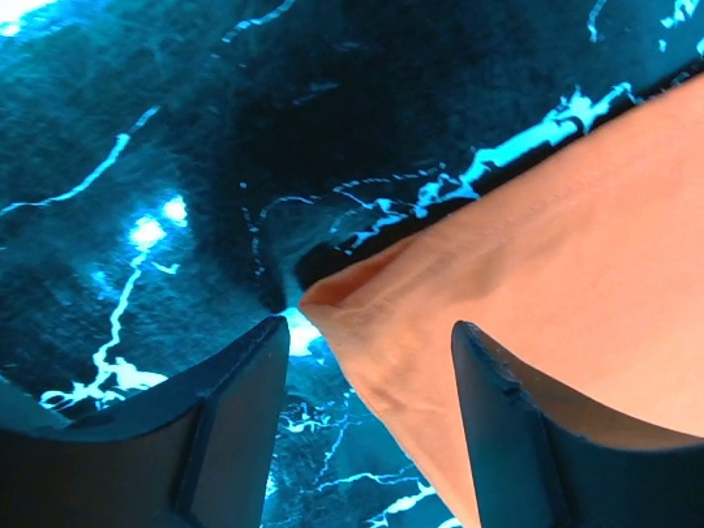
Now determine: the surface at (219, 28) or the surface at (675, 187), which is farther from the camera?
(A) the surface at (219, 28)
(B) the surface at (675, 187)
(B) the surface at (675, 187)
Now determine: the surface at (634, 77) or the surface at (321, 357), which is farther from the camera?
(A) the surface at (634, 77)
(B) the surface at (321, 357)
(B) the surface at (321, 357)
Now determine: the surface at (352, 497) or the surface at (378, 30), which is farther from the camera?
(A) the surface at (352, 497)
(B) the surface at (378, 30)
(A) the surface at (352, 497)
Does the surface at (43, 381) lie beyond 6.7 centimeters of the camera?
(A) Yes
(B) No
(A) Yes
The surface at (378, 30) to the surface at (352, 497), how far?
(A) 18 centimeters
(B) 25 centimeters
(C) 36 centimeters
(A) 18 centimeters
